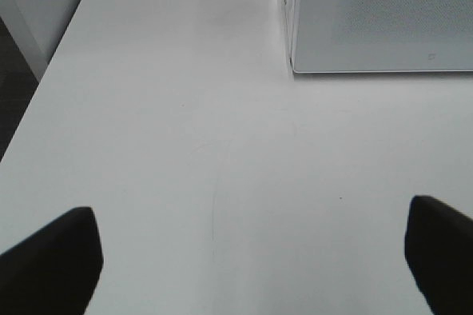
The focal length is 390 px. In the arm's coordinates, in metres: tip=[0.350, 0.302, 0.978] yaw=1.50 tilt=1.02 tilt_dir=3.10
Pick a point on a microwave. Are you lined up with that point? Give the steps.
Microwave: at (352, 21)
Where the gripper would land if lowered vertically: below the image
Offset right in the image ~ 0.113 m
Offset up in the image ~ 0.350 m
Image right, in the arm's axes = (cos(yaw), sin(yaw)) = (cos(1.50), sin(1.50)) = (0.071, 0.997)
Image up, in the arm's axes = (-sin(yaw), cos(yaw)) = (-0.997, 0.071)
Move = offset right * image right + offset up * image up = 0.113 * (0.071, 0.997) + 0.350 * (-0.997, 0.071) = (-0.341, 0.138) m
Target = tip + move = (0.350, 0.302) + (-0.341, 0.138) = (0.009, 0.440) m
Length of the move = sqrt((-0.341)**2 + 0.138**2) = 0.368 m
Lined up (within 0.02 m)? 0.368 >= 0.02, so no
